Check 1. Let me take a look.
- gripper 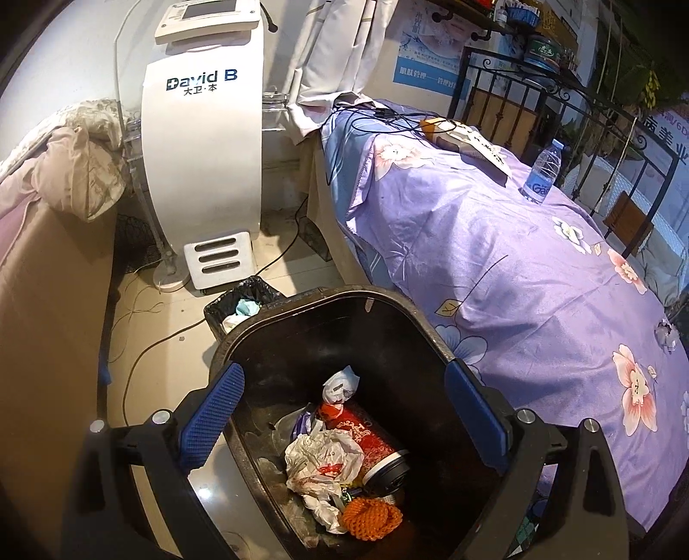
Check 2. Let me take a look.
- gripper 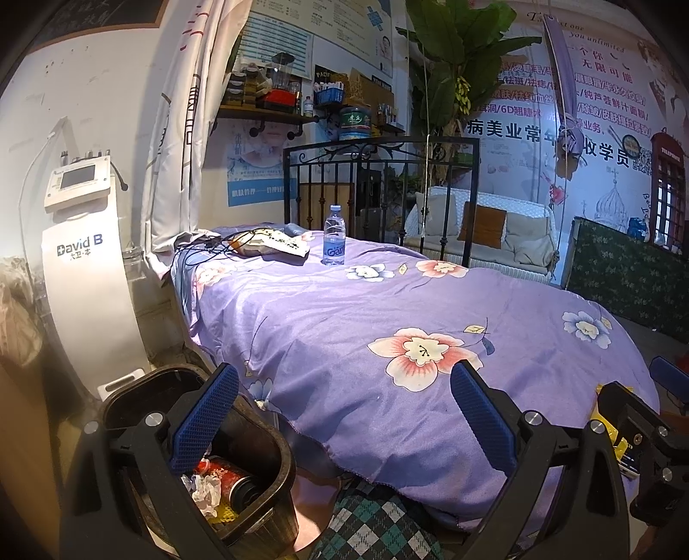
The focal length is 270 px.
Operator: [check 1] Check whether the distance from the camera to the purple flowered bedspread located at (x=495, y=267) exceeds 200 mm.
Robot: Yes.
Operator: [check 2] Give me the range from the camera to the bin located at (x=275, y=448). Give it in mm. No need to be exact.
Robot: 275 mm.
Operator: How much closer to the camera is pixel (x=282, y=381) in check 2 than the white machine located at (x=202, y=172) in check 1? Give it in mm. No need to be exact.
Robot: 233 mm.
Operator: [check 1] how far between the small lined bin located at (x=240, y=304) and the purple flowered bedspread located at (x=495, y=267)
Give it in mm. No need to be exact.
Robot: 603 mm.
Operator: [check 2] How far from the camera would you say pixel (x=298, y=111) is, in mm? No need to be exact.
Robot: 1438 mm.
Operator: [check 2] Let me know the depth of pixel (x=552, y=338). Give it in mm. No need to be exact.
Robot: 399 mm.
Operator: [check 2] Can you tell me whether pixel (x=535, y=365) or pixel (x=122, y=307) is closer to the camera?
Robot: Pixel (x=535, y=365).
